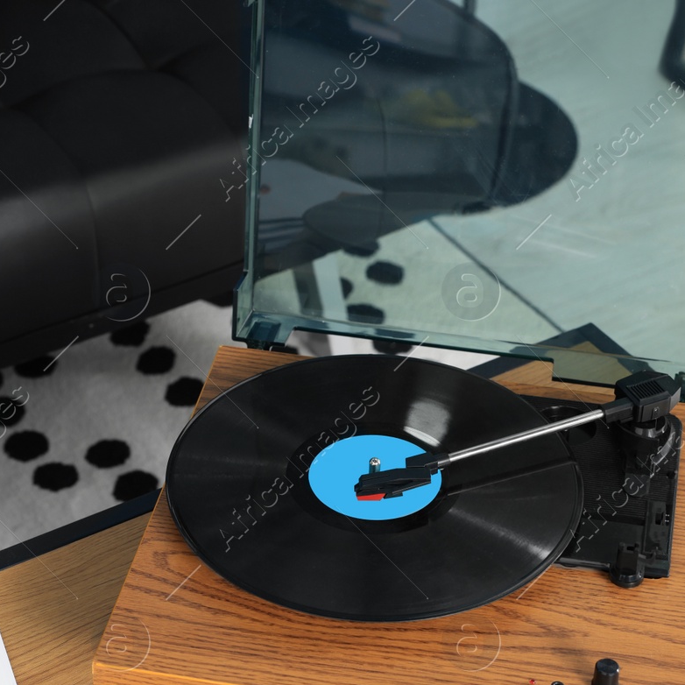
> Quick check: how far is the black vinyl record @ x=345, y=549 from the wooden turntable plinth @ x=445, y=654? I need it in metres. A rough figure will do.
I get 0.1 m.
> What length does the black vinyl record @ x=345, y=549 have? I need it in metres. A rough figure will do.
0.3 m.
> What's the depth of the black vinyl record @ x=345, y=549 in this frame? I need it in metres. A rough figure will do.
The depth is 1.4 m.
